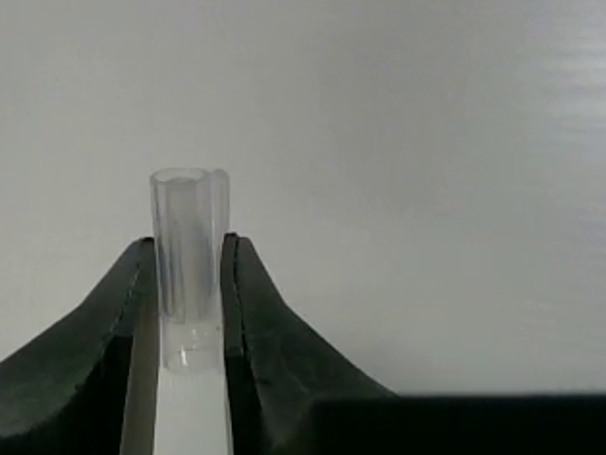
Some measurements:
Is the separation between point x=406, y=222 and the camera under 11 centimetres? No.
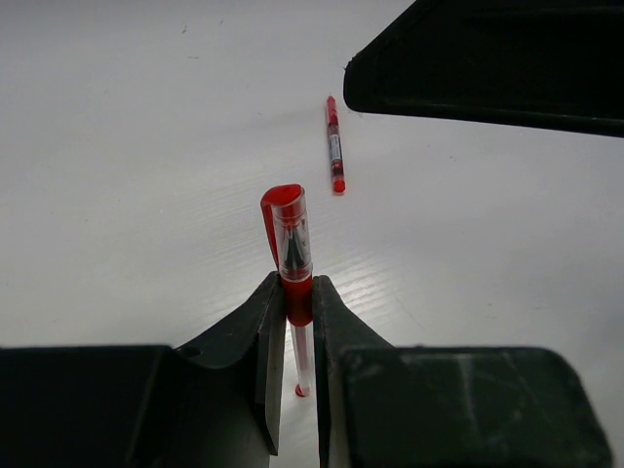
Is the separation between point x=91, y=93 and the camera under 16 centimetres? No.
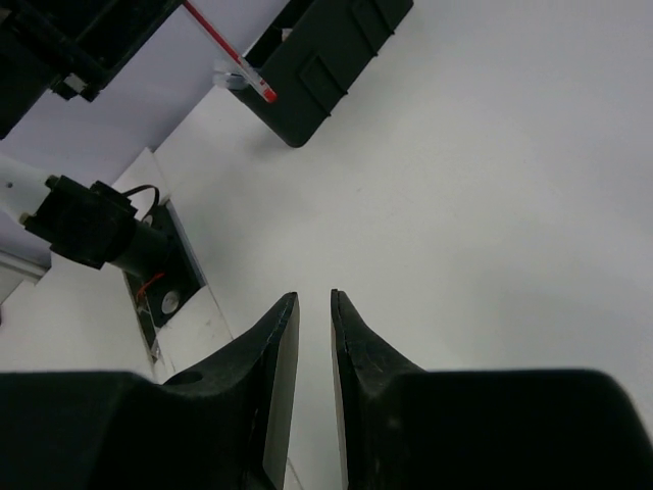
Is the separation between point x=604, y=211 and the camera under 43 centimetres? Yes.
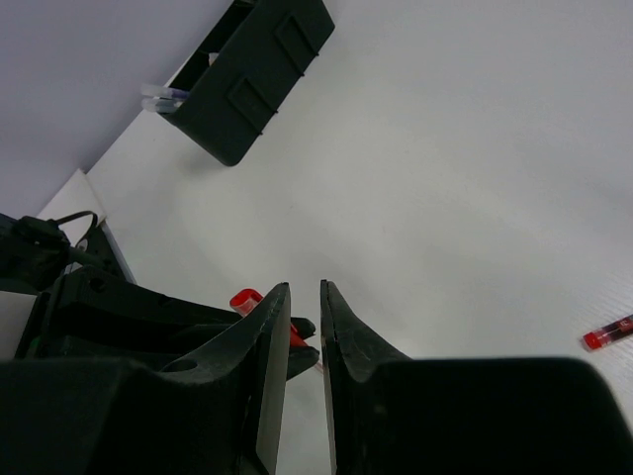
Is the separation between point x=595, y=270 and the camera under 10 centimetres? No.
